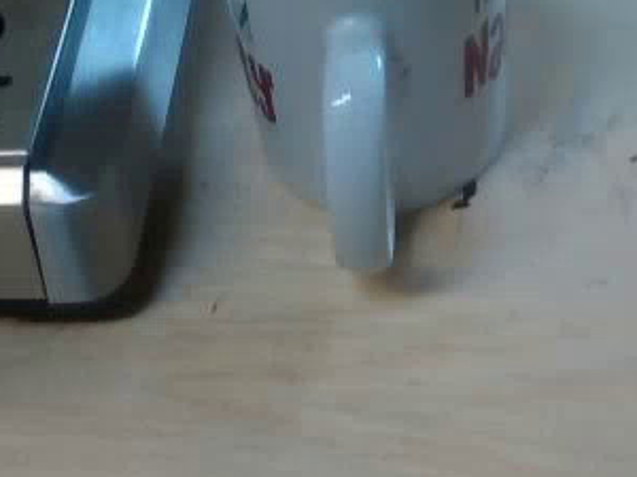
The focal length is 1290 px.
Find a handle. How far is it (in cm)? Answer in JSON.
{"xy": [357, 174], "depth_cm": 33.5}
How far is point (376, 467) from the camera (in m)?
0.360
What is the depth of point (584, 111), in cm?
41.9
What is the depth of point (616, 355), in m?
0.366
